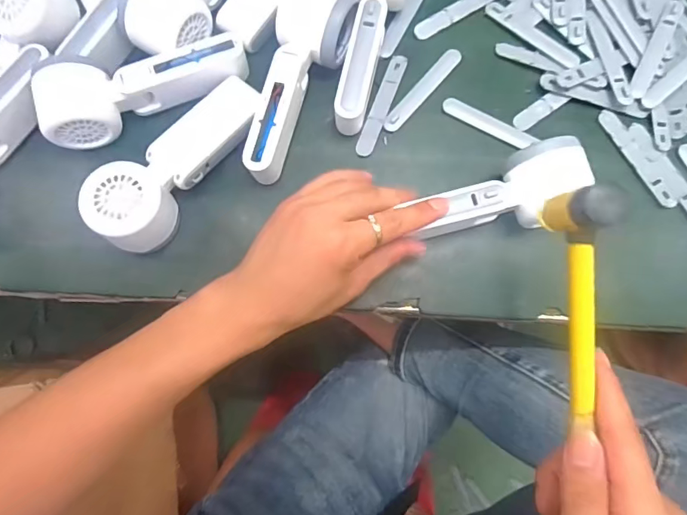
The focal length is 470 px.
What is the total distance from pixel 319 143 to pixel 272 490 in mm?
332

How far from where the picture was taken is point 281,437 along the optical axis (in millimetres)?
494

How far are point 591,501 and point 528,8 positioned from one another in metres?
0.387

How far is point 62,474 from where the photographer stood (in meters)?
0.292

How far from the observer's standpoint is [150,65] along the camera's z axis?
36.7 centimetres

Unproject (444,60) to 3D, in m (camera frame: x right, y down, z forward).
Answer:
(0.088, -0.172, 0.407)

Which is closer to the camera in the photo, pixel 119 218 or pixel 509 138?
pixel 119 218

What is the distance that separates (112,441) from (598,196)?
1.067ft

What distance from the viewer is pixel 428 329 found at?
495 millimetres

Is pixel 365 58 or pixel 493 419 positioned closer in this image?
pixel 365 58

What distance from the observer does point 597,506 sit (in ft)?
0.787

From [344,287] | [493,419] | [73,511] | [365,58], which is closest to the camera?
[344,287]

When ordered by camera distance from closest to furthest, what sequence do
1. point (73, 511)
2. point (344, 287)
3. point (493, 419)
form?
point (344, 287) < point (493, 419) < point (73, 511)

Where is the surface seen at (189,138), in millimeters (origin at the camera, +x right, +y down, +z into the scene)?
(-123, -95, 374)

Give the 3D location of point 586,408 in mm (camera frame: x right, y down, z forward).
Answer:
(137, 85, 263)

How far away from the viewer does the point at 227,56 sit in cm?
38.4

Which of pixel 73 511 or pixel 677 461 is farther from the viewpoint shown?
pixel 73 511

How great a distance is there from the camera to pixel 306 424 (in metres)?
0.492

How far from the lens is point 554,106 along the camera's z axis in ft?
1.300

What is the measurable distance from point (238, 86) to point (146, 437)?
0.457 meters

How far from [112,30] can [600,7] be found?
41.1 centimetres

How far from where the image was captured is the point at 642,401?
14.92 inches

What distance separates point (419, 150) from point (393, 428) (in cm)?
30.0
